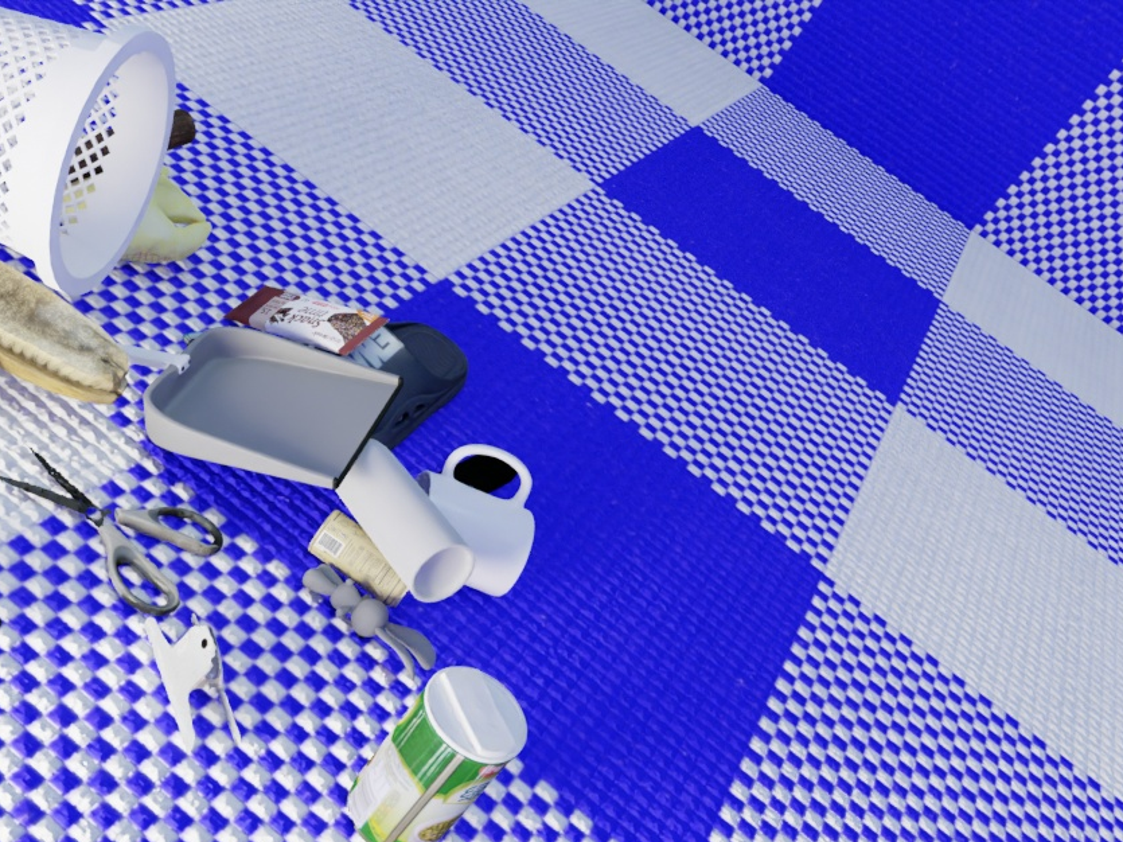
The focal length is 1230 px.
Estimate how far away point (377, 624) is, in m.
0.879
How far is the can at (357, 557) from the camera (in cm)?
92.9
